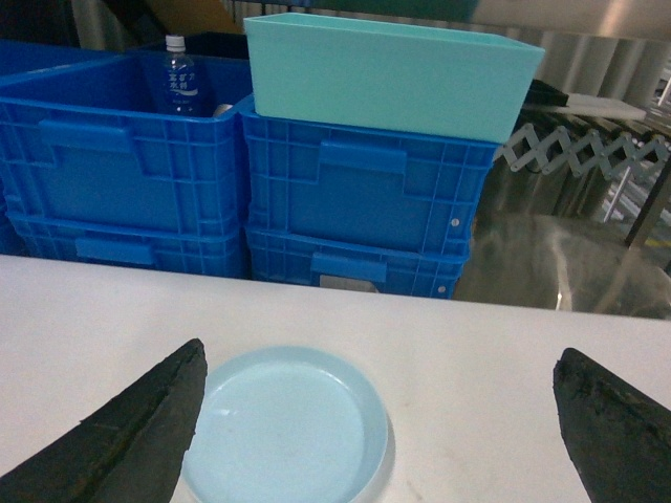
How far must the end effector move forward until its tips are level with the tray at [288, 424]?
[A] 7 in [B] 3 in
A
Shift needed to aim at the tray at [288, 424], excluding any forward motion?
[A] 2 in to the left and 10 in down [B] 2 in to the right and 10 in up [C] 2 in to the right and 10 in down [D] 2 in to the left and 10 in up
A
